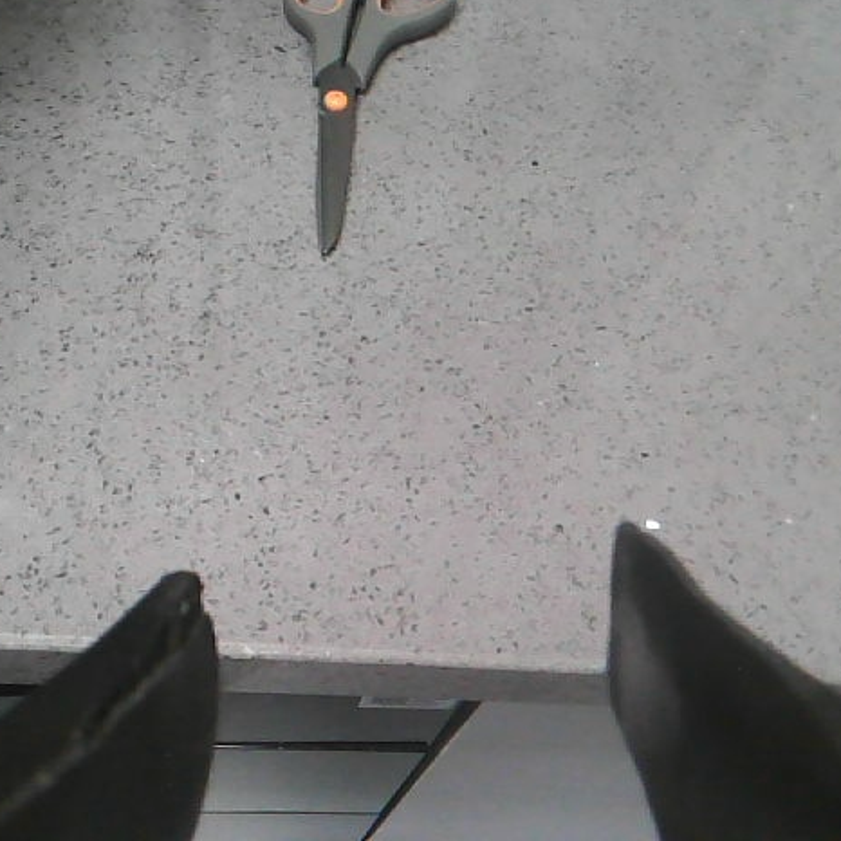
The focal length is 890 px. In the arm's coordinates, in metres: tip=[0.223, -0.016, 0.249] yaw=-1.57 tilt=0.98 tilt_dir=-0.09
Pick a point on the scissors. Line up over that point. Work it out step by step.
Scissors: pixel (352, 36)
Where the gripper would land: (359, 826)
Error right in the image ≈ -0.009 m
Error up in the image ≈ 0.320 m
Image right, in the arm's axes = (cos(yaw), sin(yaw)) = (cos(-1.57), sin(-1.57)) = (0.001, -1.000)
Image up, in the arm's axes = (-sin(yaw), cos(yaw)) = (1.000, 0.001)
Move = error right * image right + error up * image up = -0.009 * (0.001, -1.000) + 0.320 * (1.000, 0.001) = (0.320, 0.009) m
New position = tip + move = (0.223, -0.016) + (0.320, 0.009) = (0.543, -0.007) m
Length of the move = sqrt(0.320^2 + 0.009^2) = 0.320 m
Lined up before the move (within 0.02 m)? 0.320 >= 0.02, so no
